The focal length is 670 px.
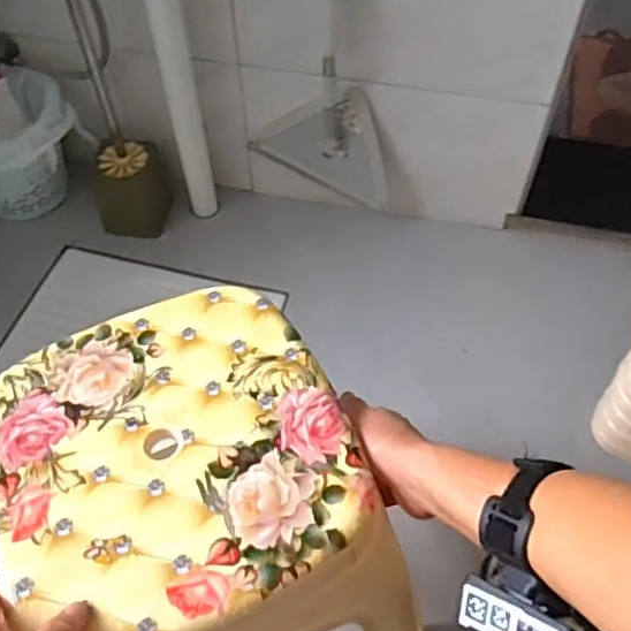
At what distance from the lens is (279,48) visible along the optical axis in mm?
1079

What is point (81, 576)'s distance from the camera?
1.479 feet

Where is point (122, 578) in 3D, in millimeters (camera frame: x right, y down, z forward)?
(-131, 178, 451)

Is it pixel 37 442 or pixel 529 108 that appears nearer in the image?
pixel 37 442

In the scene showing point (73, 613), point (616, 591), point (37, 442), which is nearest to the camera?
point (616, 591)

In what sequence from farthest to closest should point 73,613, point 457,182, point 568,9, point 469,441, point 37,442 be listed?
point 457,182
point 469,441
point 568,9
point 37,442
point 73,613

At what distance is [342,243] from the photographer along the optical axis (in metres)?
1.19

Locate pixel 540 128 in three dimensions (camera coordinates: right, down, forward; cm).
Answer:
(35.3, -29.4, 106.9)

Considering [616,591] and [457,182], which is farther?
[457,182]

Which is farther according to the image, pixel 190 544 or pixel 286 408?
pixel 286 408

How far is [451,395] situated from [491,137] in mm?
425

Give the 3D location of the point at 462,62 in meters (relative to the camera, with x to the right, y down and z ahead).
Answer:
(0.222, -0.383, 1.025)

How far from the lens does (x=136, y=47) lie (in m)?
1.13

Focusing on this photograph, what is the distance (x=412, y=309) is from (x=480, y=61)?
1.294ft

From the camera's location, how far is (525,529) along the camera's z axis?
15.12 inches

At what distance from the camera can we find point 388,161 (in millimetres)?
1161

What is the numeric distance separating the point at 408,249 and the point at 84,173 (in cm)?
65.4

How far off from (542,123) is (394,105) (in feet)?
0.77

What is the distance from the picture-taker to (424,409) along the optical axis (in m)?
1.06

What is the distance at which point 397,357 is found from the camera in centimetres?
108.9

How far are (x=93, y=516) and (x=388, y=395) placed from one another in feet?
2.13

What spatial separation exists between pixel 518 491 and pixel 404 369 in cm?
68.8

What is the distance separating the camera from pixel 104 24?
1.07m
